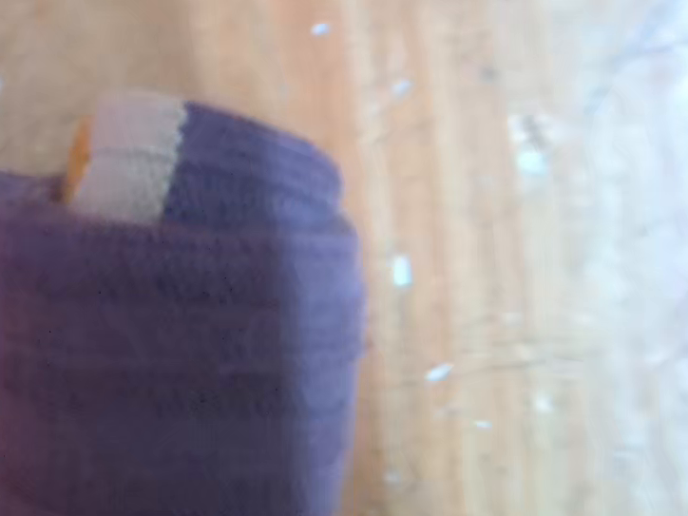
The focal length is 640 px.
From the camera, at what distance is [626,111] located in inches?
3.82

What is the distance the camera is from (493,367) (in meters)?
0.103

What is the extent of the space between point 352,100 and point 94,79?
43mm

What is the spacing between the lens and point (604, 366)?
0.102 metres

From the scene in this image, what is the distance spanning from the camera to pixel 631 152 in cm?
9.8

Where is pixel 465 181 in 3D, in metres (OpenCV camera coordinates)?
(0.016, -0.010, 0.100)

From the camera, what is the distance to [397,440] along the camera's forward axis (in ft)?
0.348

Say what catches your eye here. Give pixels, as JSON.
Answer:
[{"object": "half-rolled purple sock", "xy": [135, 391]}]

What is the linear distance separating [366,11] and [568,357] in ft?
0.179

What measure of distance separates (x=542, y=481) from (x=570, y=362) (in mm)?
17

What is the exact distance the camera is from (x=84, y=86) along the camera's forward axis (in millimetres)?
103

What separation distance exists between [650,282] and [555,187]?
0.017 meters

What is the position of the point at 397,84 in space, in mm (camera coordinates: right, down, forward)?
(7, -24, 99)

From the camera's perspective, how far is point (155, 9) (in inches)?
3.96

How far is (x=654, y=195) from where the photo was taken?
0.098 metres
